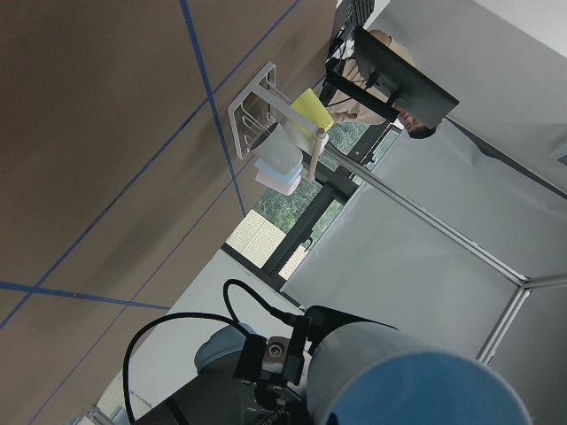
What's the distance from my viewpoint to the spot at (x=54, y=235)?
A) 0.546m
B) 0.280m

A

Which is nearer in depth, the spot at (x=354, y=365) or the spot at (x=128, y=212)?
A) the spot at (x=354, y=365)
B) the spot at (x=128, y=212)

A

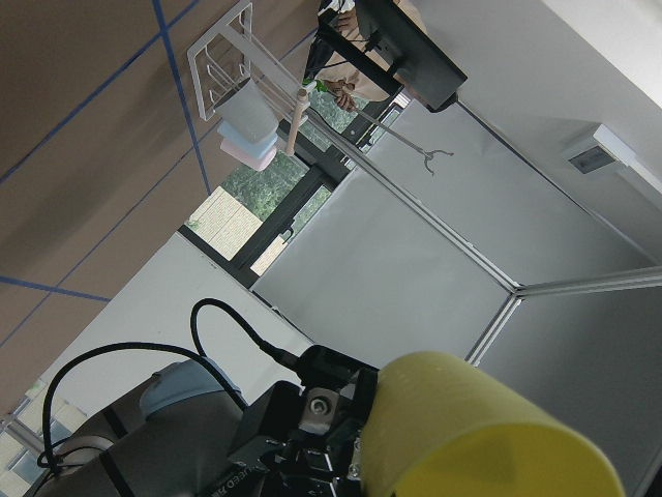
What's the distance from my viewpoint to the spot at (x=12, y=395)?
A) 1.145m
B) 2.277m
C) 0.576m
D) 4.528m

A

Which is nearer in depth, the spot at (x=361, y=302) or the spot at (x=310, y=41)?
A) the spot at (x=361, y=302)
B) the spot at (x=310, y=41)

B

